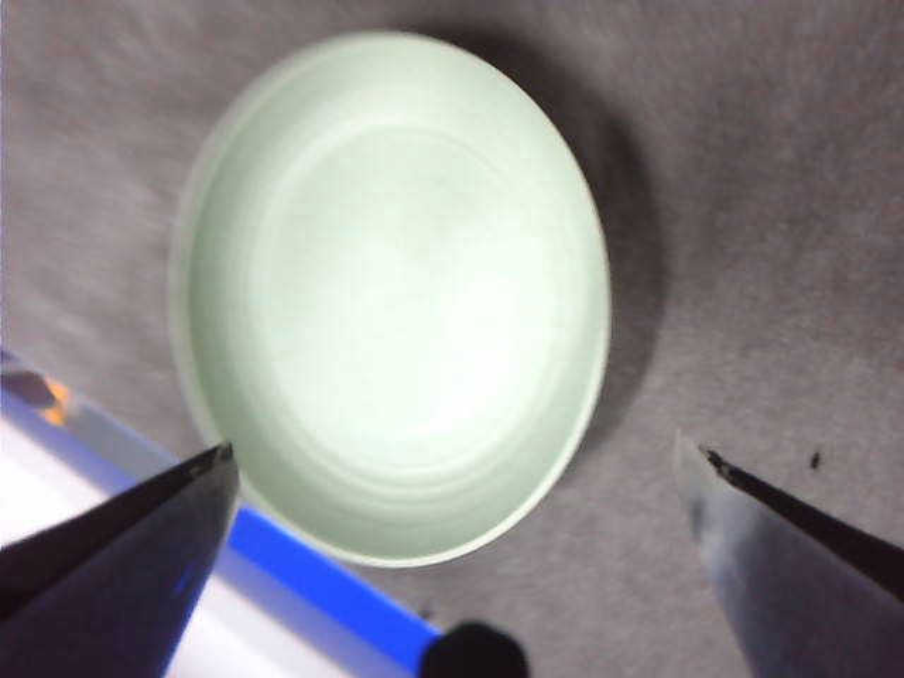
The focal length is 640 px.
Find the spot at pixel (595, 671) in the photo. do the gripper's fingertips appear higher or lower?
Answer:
higher
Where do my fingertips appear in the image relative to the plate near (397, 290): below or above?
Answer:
below
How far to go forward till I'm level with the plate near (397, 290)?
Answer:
roughly 13.8 centimetres
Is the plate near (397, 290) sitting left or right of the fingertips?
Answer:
left
